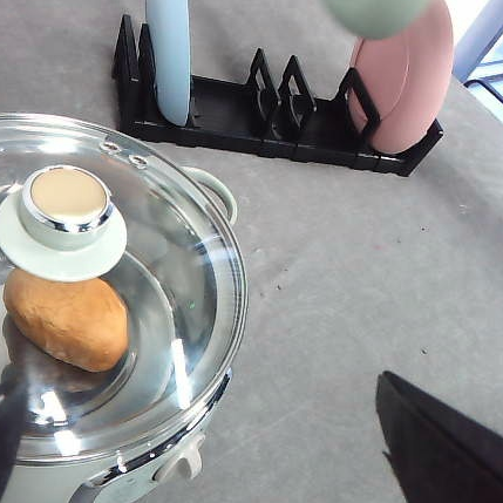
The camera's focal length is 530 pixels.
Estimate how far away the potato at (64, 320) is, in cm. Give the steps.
True size ~ 7.7 cm
Endpoints: (10, 314), (126, 328)
Size in the image = sqrt((126 - 10)**2 + (328 - 314)**2) = 117 px
Distance = focal length * true size / size in the image = 530 * 7.7 / 117 = 34.9 cm
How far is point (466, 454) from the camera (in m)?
0.090
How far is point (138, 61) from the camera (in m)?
0.608
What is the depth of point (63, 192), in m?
0.281
